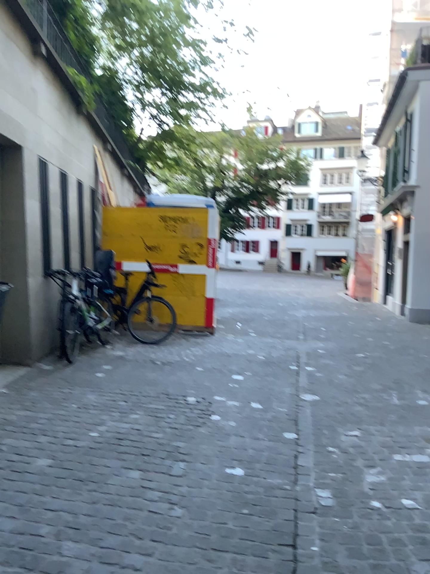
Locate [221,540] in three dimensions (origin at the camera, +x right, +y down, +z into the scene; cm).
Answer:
(3, 119, 219)

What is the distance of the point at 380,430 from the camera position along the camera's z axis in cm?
360

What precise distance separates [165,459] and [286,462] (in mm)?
769

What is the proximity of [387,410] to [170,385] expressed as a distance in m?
1.98

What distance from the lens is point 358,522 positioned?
2.35 m

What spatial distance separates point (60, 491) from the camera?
2.50 meters

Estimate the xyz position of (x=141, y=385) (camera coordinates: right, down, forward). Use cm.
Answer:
(-70, 100, 456)

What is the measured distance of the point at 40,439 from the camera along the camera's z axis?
3170 millimetres

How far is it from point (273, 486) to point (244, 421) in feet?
3.42

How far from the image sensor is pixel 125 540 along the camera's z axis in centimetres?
213

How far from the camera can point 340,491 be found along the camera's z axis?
2678mm

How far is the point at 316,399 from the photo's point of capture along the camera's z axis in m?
4.37

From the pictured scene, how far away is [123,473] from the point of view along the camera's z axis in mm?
2746

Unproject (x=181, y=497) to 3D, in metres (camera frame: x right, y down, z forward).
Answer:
(-0.17, 1.15, 2.52)

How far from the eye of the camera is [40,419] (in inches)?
140
